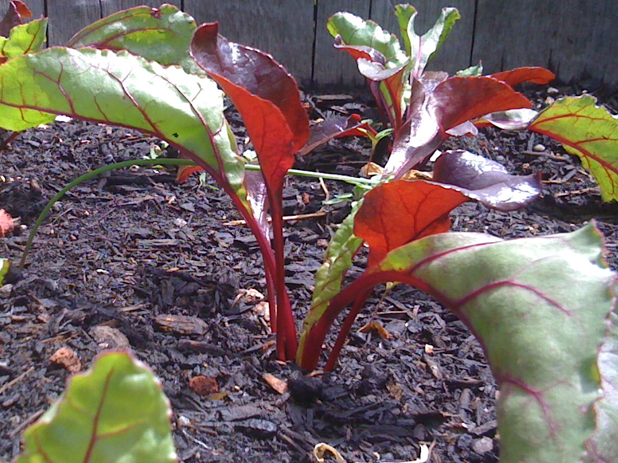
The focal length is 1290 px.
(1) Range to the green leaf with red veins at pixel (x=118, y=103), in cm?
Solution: 49.2
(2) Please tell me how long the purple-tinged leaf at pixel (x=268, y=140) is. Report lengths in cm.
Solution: 13.2
